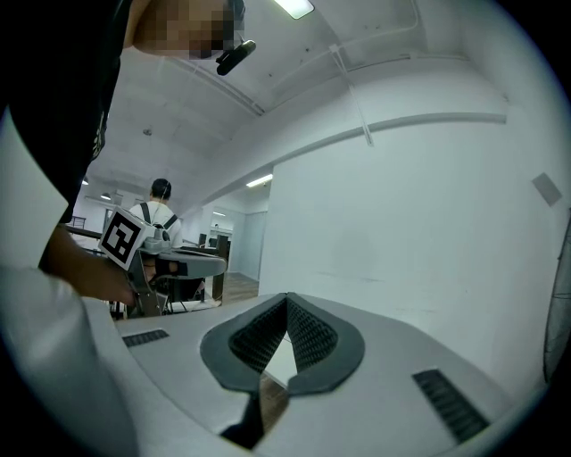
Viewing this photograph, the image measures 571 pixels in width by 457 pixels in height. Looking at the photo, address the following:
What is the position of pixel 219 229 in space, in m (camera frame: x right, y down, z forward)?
(-2.531, 0.167, 4.758)

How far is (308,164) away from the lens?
1208mm

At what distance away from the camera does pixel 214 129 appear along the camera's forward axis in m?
2.619

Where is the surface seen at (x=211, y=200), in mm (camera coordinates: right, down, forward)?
(-2055, -675, 3324)

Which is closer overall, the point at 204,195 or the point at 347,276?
the point at 347,276

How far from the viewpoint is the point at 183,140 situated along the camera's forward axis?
9.438 feet

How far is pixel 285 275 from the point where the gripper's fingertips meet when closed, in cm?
109.0

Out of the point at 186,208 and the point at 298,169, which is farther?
the point at 186,208

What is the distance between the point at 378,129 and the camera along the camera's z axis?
80.7 cm

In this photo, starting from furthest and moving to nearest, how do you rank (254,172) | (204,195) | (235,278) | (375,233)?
1. (235,278)
2. (204,195)
3. (254,172)
4. (375,233)

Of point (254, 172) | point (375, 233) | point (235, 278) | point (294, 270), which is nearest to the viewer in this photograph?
point (375, 233)

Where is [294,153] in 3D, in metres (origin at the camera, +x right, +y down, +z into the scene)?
(0.081, -0.756, 1.326)

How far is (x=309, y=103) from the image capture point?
4.354ft

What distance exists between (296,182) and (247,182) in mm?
1183

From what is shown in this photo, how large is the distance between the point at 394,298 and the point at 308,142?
1418 millimetres

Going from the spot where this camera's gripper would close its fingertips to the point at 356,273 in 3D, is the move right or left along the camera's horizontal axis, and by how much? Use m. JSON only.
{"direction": "right", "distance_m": 0.444}

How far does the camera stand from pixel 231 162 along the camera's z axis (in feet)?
8.013

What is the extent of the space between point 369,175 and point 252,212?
452.5cm

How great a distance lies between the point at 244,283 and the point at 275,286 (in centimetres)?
298.8

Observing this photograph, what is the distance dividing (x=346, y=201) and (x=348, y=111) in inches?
35.61

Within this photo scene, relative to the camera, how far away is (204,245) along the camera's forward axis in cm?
321.2

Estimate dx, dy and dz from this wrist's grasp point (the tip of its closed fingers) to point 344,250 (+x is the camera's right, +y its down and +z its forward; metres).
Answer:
(0.391, 0.114, 0.744)

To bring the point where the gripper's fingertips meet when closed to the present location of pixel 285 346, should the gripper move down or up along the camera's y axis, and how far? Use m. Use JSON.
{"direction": "down", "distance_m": 0.552}

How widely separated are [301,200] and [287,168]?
46.0 cm

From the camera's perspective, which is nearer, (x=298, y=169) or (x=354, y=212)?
(x=354, y=212)

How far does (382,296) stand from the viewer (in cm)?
63.8

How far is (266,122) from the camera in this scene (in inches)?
74.35
